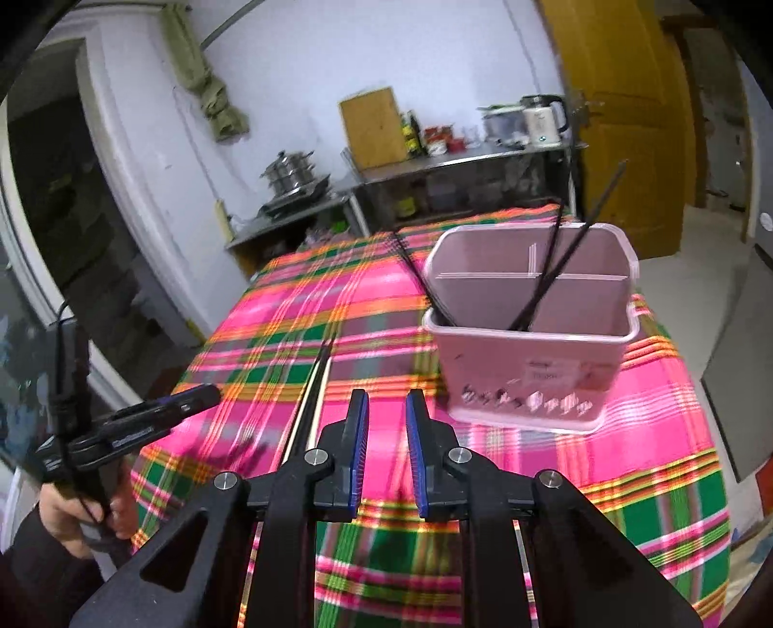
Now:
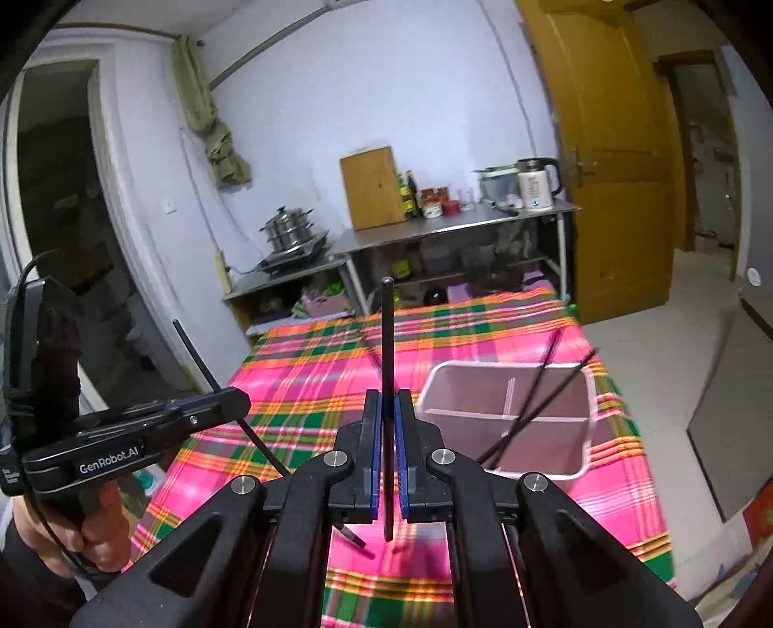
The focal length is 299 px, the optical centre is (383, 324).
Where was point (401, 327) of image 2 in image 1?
[407, 241]
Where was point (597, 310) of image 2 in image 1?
hidden
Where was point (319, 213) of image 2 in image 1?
[320, 156]
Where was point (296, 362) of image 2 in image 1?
[297, 284]
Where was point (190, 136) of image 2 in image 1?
[184, 94]
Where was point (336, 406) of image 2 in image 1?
[338, 317]
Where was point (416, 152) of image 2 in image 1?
[417, 95]
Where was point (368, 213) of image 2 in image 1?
[370, 153]
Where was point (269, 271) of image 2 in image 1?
[271, 214]
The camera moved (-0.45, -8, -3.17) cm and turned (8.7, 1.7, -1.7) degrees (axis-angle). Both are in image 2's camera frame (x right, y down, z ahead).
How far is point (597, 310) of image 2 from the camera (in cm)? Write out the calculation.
Same point in image 1: hidden, so can't triangulate
Depth by eye ≈ 137.4 cm
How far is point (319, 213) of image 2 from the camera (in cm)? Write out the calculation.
Same point in image 1: (320, 156)
Lens distortion: too large to triangulate
Depth by eye ≈ 165.5 cm
